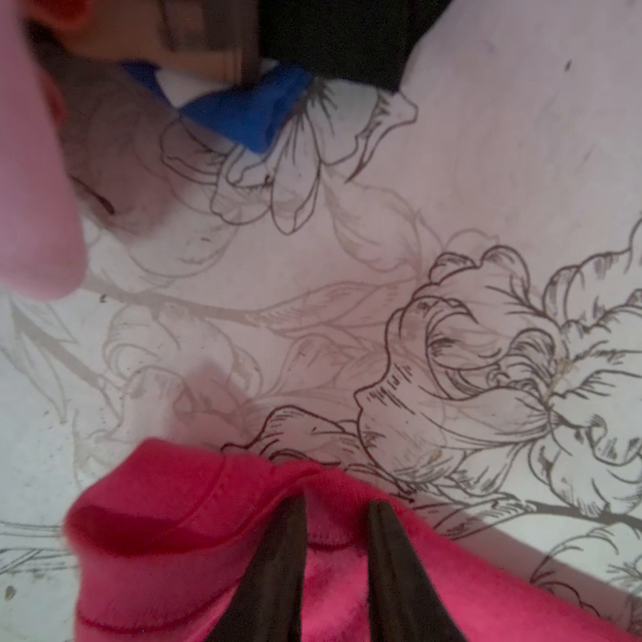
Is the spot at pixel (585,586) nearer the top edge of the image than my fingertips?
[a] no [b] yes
a
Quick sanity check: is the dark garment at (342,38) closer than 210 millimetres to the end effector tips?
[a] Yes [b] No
a
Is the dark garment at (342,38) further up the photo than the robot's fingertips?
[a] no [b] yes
b
